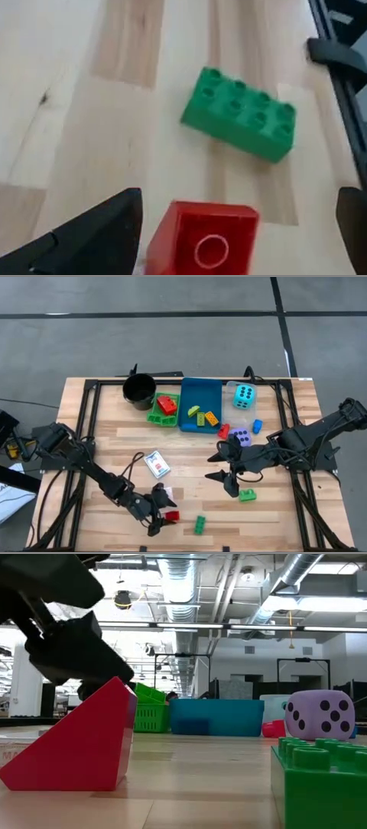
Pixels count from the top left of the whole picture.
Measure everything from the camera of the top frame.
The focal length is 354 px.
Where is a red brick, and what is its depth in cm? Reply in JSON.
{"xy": [202, 268], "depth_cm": 12.8}
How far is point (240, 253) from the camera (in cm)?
13.2
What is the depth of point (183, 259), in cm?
12.6
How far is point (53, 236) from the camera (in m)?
0.072
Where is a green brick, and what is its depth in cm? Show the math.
Position in the image: (238, 124)
Edge pixels: (192, 93), (293, 138)
Size in the image = sqrt((293 - 192)^2 + (138 - 93)^2) = 111 px
Real size: about 6.2 cm
Depth = focal length * real size / size in the image = 354 * 6.2 / 111 = 19.8 cm
